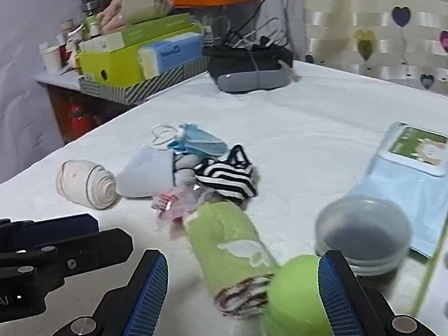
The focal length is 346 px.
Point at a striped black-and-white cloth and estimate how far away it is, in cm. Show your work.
Location: (229, 176)
Edges: (216, 159), (243, 203)
Span in pixels = √((243 − 216)² + (203 − 159)²) = 52 px
Physical span ≈ 5.0 cm
Distance = focal length × physical span ÷ span in pixels = 346 × 5.0 ÷ 52 = 33.3 cm
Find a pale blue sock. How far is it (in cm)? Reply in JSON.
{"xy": [145, 176], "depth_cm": 34.5}
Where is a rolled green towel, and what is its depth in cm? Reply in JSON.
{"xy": [231, 260], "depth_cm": 24.1}
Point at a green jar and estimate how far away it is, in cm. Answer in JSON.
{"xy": [296, 314], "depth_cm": 17.7}
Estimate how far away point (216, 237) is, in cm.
26.5
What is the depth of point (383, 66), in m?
0.719
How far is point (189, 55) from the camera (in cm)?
72.5
